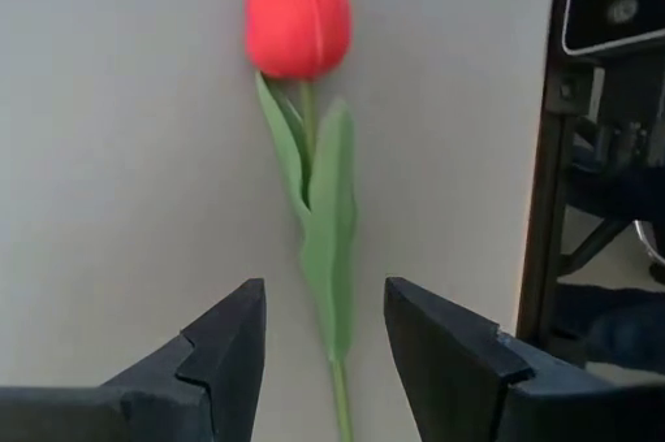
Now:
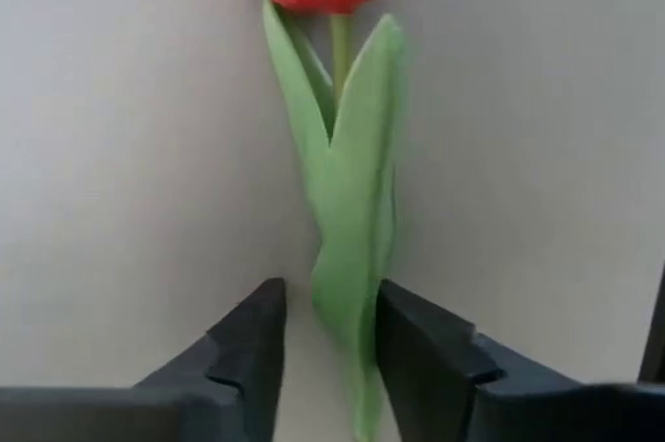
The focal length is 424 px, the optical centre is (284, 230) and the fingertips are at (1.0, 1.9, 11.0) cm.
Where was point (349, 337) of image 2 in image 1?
[324, 296]
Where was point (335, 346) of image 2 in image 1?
[310, 295]
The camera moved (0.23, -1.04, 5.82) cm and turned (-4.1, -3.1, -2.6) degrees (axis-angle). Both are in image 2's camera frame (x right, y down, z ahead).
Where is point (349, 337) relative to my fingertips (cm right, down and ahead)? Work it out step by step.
Same point in image 1: (324, 296)
Lens distortion: small
Corrected for the turn = (324, 296) rotated by (4.1, 3.1, 2.6) degrees = (344, 268)
Disparity in y = 268 - 337 = -69 px
Pixels from centre = 268 - 230 = 38 px
Depth = (focal length · move down - pixels from centre · move ahead) / disparity = (424 · (-1.04) - 38 · 5.82) / (-69) = (-440.96 - 221.16) / (-69) = -662.12 / (-69) = 9.6 cm
Right of the camera = (x - centre x) · depth / focal length = (349 - 284) · 9.6 / 424 = 1.5 cm
Down from the camera = (y - centre y) · depth / focal length = (337 - 230) · 9.6 / 424 = 2.4 cm
Offset = (right, down, depth) - fingertips = (1.5, 2.4, 9.6) - (1.0, 1.9, 11.0) = (0.5, 0.5, -1.4) cm
If I closed now, would that point be between the fingertips? yes
